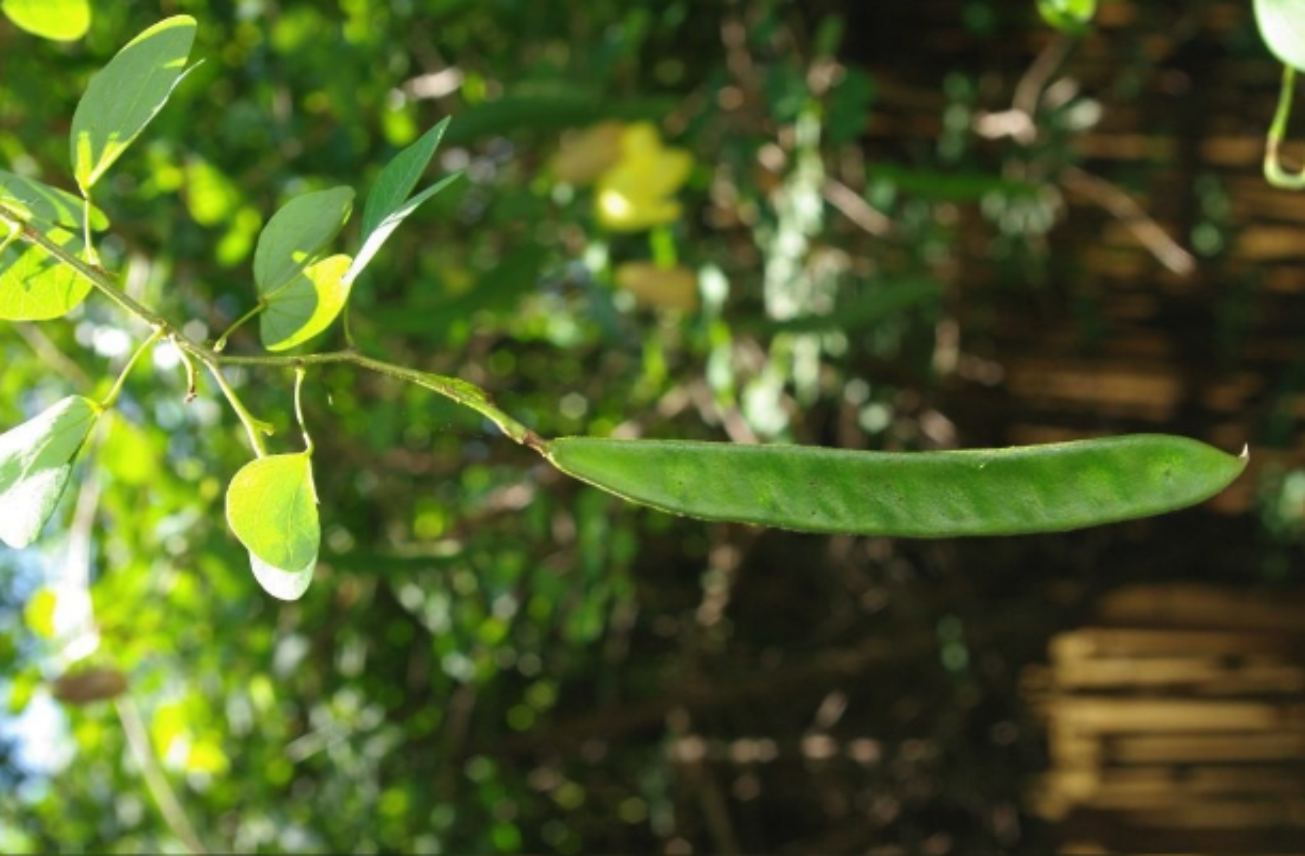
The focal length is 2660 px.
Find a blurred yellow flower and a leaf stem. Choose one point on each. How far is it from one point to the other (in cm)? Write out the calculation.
Blurred yellow flower: at (641, 182), depth ≈ 89.6 cm
Leaf stem: at (300, 408), depth ≈ 42.8 cm
Offset across the image ≈ 9.6 cm
Depth offset = 89.6 - 42.8 = 46.8 cm
Total distance = sqrt(offset across the image^2 + depth offset^2) = sqrt(9.6^2 + 46.8^2) = 47.8 cm
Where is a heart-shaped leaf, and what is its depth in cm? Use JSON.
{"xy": [129, 97], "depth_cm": 42.2}
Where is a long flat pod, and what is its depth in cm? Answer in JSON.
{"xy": [904, 485], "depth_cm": 41.2}
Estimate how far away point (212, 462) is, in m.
0.945
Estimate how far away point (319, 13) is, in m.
0.976
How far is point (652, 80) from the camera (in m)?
1.142
